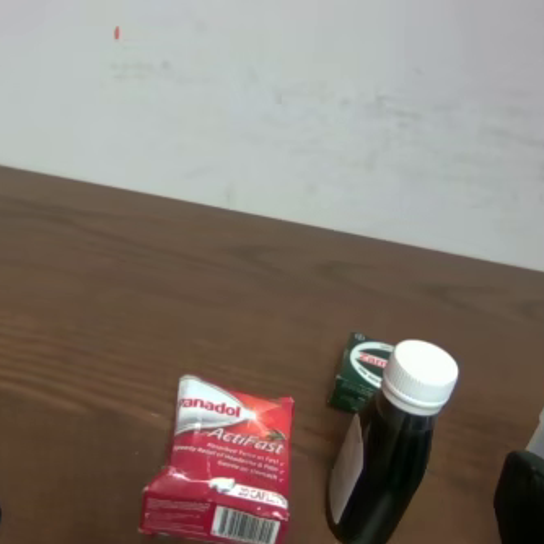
Input: Looking at this photo directly, which side of the picture is the dark bottle located at 383,455 on, left or right?
Output: right
Input: In the camera's view, would moving the gripper a little to the left bring it sideways nearer to the dark bottle located at 383,455?
Output: no
Input: If the right half of the photo were blacked out, could you still see the green Zam-Buk box located at 365,357?
Output: no
